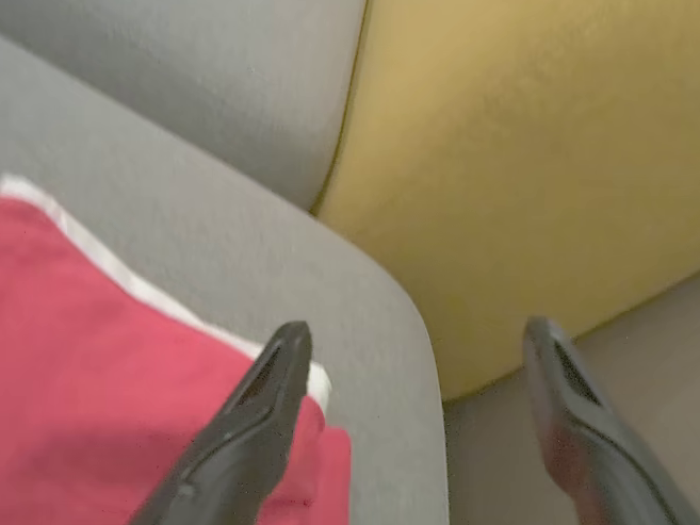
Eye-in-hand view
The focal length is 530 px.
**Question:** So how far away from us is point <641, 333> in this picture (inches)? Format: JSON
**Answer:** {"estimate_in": 20.0}

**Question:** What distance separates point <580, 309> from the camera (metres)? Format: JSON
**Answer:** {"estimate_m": 0.497}

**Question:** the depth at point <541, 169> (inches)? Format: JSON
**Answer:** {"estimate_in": 15.7}

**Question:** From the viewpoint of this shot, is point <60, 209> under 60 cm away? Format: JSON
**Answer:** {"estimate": true}

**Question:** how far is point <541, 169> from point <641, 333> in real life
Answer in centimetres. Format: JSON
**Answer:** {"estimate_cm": 23.8}

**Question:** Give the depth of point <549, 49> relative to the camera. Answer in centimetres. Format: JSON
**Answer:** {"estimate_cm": 36.9}

